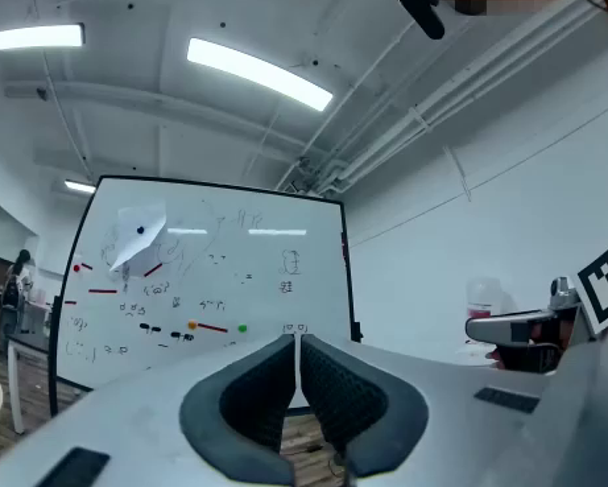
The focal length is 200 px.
Query: Roughly how far is the spot at pixel [226, 331] from the spot at pixel [267, 281] in the actual scene? Roughly is fine. Tell me briefly.
Result: They're about 235 mm apart.
Query: Check the photo: how much farther is the spot at pixel [445, 243] than the spot at pixel [218, 261]? Roughly is fine. Tell me briefly.
Result: Around 1255 mm deeper.
Query: Which lies at the greater depth: the spot at pixel [244, 342] or the spot at pixel [195, 201]? Tell me briefly.
Result: The spot at pixel [195, 201], by depth.
Query: What is the true 3D distance from the spot at pixel [244, 342] to the spot at pixel [218, 261]? Roughly is fine. Tell me briefly.
Result: The distance is about 309 mm.
Query: depth from camera for the spot at pixel [156, 87]
Roughly is fine. Tell me briefly.
Result: It's about 1660 mm away.
Query: Is the spot at pixel [226, 331] nearer to the camera than the spot at pixel [267, 281], or the other way round? Tell me briefly.
Result: That's the spot at pixel [226, 331].
Query: What is the Euclidean distance between the spot at pixel [445, 243] and the spot at pixel [156, 87]? Roughly is fine. Tell me briefly.
Result: About 3847 mm.
